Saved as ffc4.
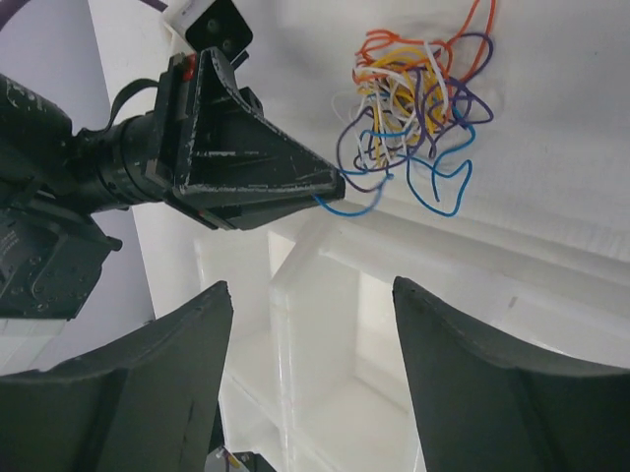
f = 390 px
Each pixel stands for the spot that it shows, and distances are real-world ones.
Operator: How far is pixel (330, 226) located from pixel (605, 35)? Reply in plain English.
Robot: It comes to 18 cm.
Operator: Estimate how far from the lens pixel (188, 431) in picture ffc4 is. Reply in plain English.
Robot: Depth: 10 cm.
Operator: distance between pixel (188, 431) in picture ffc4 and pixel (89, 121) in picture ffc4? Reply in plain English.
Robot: That's roughly 72 cm.
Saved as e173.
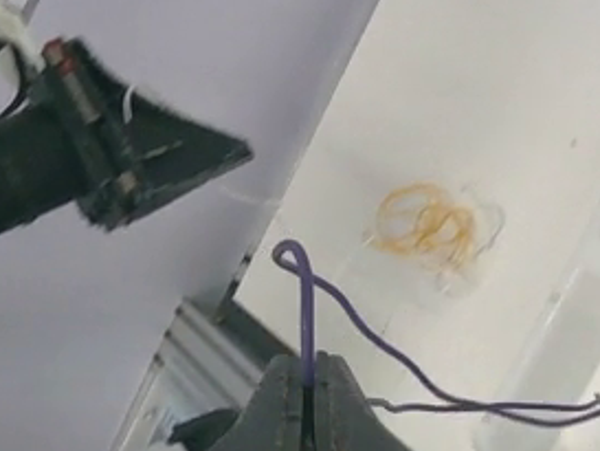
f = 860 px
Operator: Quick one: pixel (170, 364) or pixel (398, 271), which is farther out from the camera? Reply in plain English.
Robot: The farther one is pixel (170, 364).
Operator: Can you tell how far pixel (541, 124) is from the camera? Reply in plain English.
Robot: Somewhere near 68 cm.
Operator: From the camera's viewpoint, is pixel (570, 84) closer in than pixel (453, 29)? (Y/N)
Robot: Y
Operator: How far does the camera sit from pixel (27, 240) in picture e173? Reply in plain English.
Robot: About 84 cm from the camera.
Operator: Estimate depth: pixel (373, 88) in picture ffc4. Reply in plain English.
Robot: Approximately 25 cm.
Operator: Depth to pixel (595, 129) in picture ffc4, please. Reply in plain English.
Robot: The depth is 18 cm.
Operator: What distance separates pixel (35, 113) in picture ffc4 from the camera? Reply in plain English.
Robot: That's 21 cm.
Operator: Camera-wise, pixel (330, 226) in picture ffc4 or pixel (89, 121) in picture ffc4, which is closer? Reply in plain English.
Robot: The nearer one is pixel (330, 226) in picture ffc4.
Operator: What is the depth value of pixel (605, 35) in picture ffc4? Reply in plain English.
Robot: Roughly 16 cm from the viewpoint.
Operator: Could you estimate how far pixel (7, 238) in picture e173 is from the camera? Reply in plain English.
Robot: Its depth is about 82 cm.
